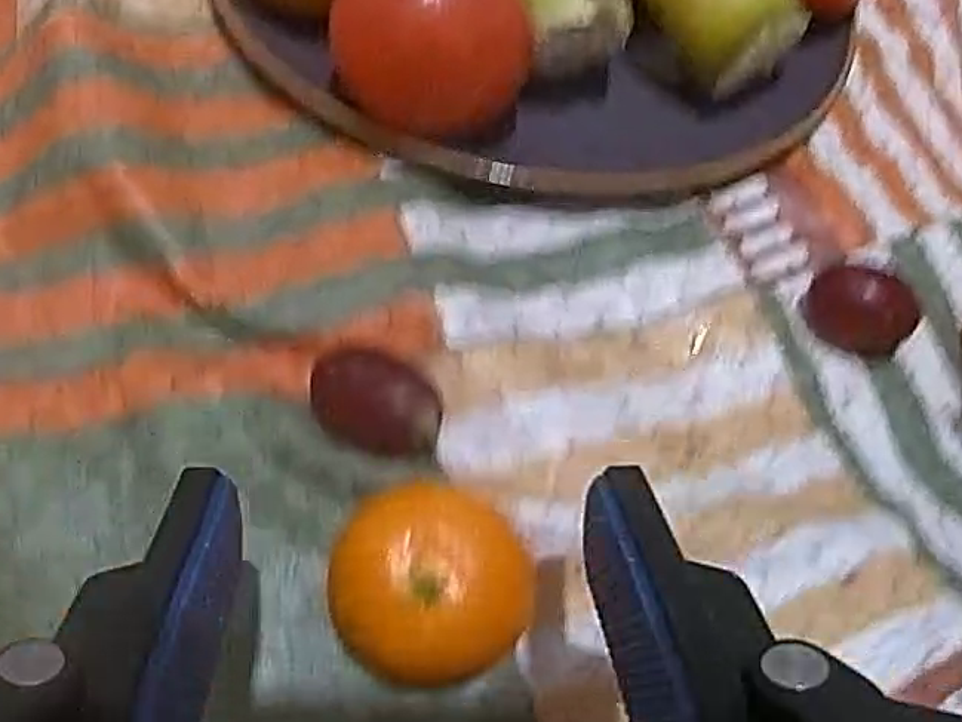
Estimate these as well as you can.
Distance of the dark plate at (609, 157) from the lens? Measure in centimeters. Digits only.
21.0

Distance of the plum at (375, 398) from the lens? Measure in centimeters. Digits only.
16.4

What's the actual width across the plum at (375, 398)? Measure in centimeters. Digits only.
2.5

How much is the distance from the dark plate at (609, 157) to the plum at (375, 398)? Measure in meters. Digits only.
0.086

